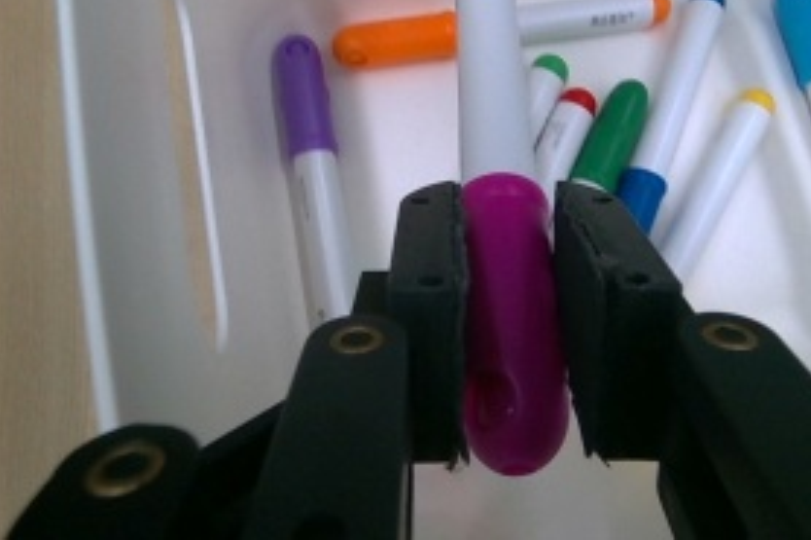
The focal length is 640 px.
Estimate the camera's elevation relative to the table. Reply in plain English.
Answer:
The camera is 22.5 cm above the table.
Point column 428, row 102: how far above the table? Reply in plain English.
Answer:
Relative to the table, the height of point column 428, row 102 is 0.0 cm.
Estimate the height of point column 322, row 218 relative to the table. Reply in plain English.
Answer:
Point column 322, row 218 is 1.7 cm above the table.
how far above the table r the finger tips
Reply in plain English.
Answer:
The fingertips are 11.7 cm off the table.
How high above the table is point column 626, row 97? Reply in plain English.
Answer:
Measured up from the table, point column 626, row 97 is at 1.7 cm.
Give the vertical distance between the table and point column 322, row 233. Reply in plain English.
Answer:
Measured up from the table, point column 322, row 233 is at 1.7 cm.
